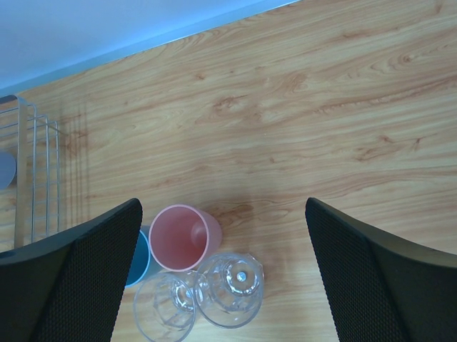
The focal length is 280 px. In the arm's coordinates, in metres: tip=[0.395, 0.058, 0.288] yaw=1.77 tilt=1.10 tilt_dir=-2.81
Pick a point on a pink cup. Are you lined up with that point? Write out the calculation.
Pink cup: pixel (184, 234)
Going straight down, the gripper lands at: (274, 222)
Offset right in the picture ~ -0.130 m
Offset up in the picture ~ -0.017 m
Picture right, in the arm's axes = (cos(yaw), sin(yaw)) = (cos(1.77), sin(1.77)) = (-0.198, 0.980)
Picture up, in the arm's axes = (-sin(yaw), cos(yaw)) = (-0.980, -0.198)
Move = offset right * picture right + offset up * picture up = -0.130 * (-0.198, 0.980) + (-0.017) * (-0.980, -0.198) = (0.042, -0.124) m
Goal = tip + move = (0.395, 0.058) + (0.042, -0.124) = (0.437, -0.066) m
Distance to move = sqrt(0.042**2 + (-0.124)**2) = 0.131 m
Lined up (within 0.02 m)? 0.131 >= 0.02, so no
